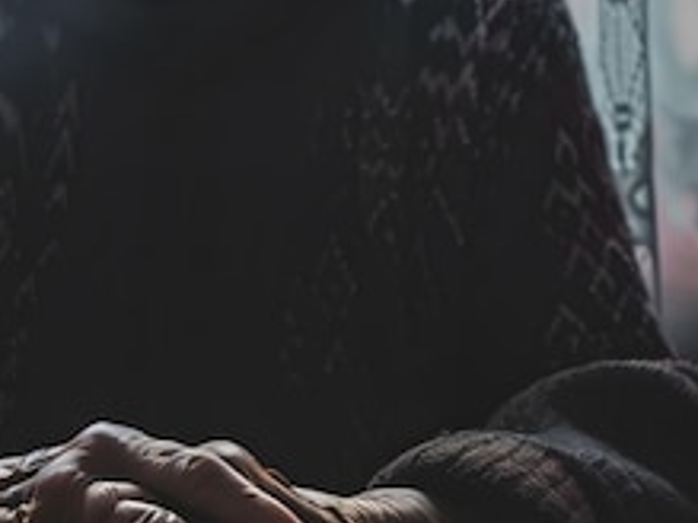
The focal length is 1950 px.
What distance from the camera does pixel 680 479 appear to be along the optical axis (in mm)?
1082

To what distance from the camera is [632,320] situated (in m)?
1.19

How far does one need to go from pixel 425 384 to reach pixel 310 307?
9 cm

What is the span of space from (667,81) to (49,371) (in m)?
0.54

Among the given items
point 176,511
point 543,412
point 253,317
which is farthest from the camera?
point 253,317

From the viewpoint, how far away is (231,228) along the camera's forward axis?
4.26ft

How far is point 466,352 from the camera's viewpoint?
1.29 meters

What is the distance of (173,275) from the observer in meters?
1.30

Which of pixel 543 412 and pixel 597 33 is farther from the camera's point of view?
pixel 597 33

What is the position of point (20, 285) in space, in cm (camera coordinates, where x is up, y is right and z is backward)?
(-2, -22, -129)

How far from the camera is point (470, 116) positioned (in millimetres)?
1291

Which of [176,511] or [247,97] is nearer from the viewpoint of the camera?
[176,511]

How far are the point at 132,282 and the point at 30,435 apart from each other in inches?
4.8

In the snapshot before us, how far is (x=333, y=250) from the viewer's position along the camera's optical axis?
4.26 ft

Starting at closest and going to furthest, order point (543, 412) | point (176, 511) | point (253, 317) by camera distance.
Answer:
point (176, 511) < point (543, 412) < point (253, 317)

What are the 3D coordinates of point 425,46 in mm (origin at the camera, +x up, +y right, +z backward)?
(145, 51, -1322)

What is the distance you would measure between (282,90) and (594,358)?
292 mm

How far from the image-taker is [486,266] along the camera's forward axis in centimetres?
126

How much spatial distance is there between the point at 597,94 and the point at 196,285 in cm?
35

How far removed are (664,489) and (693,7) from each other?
59cm

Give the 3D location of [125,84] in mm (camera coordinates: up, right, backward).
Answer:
(120, -151, -1313)

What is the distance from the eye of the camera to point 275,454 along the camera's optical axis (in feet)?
4.26

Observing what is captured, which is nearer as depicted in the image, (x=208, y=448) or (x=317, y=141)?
(x=208, y=448)
